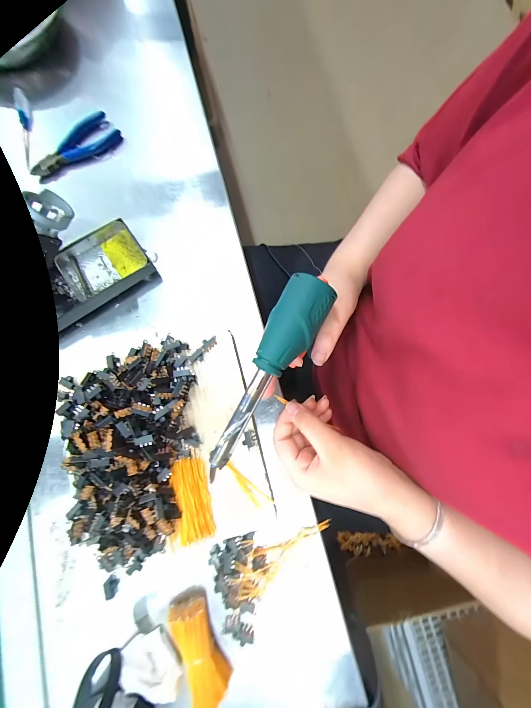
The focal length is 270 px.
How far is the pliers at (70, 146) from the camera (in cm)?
36.6
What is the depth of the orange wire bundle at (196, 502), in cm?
27.0
